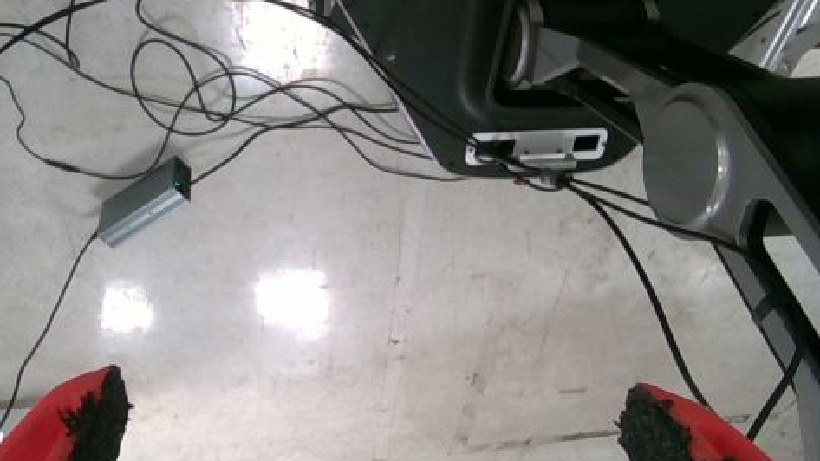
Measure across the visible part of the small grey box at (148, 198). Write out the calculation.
Real span ≈ 22.1 cm
Opposite edges: (98, 229), (190, 173)
Span in pixels = √((190 − 98)² + (229 − 173)²) = 108 px
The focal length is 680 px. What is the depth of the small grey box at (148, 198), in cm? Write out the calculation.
Distance = focal length × real span / span in pixels = 680 × 22.1 / 108 = 139.1 cm
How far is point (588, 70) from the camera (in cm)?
72.1
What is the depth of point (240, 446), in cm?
224.2
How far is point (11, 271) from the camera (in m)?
1.57
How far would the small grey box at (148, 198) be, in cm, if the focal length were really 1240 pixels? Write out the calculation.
Distance = focal length × real span / span in pixels = 1240 × 22.1 / 108 = 253.7 cm
